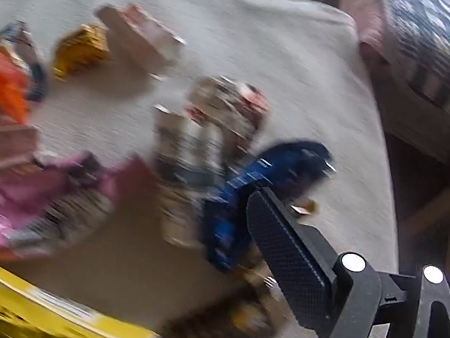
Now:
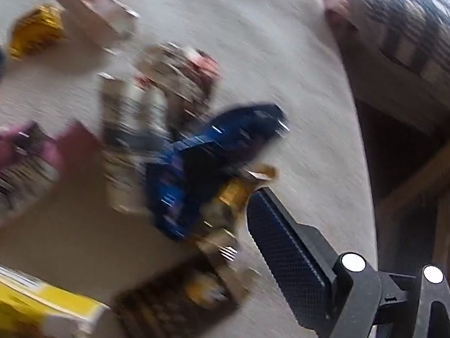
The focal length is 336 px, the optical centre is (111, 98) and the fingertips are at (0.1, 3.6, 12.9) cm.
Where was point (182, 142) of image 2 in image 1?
[236, 180]
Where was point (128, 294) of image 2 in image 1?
[177, 323]
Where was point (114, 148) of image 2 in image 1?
[171, 183]
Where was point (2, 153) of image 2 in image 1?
[55, 182]
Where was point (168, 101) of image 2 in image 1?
[224, 137]
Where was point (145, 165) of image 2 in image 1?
[203, 201]
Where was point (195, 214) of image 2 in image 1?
[243, 248]
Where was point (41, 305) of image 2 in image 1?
[98, 336]
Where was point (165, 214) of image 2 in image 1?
[217, 248]
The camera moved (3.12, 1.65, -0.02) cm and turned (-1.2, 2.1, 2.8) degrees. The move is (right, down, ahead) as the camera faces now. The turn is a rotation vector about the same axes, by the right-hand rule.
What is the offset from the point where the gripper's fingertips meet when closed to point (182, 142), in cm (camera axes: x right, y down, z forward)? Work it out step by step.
Match in image 1: (236, 180)
Lens distortion: too large to triangulate
Depth ≈ 20.4 cm
Right of the camera = (x - centre x) × depth / focal length = (182 - 111) × 20.4 / 336 = 4.3 cm
Down from the camera = (y - centre y) × depth / focal length = (142 - 98) × 20.4 / 336 = 2.7 cm
Offset = (right, down, depth) - fingertips = (4.3, 2.7, 20.4) - (0.1, 3.6, 12.9) = (4.2, -0.9, 7.5) cm
Would the fingertips close on that exact spot? no
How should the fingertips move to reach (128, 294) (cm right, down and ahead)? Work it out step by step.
Match in image 1: (177, 323)
Lens distortion: too large to triangulate
Depth ≈ 17.9 cm
Right of the camera ≈ 1.0 cm
Down from the camera ≈ 11.9 cm
Offset = (right, down, depth) - fingertips = (1.0, 11.9, 17.9) - (0.1, 3.6, 12.9) = (0.9, 8.3, 5.0) cm
Would the fingertips close on that exact spot? no
